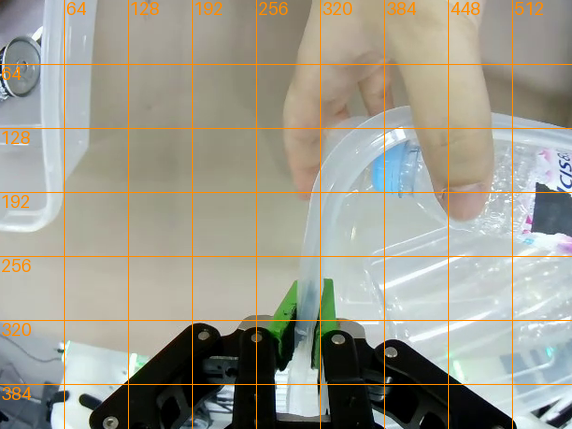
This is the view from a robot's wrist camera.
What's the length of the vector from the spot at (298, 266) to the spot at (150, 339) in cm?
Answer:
22.6 centimeters
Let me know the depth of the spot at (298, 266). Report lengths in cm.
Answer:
35.2 centimeters
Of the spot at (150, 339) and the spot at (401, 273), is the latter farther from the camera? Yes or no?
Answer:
no
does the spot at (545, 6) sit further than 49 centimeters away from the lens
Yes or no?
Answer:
no
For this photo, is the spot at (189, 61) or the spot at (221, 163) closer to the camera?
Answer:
the spot at (189, 61)
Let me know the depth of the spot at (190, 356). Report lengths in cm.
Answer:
9.8 centimeters
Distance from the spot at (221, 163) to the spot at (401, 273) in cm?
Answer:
19.5 centimeters
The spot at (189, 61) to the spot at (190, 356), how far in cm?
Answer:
22.6 centimeters
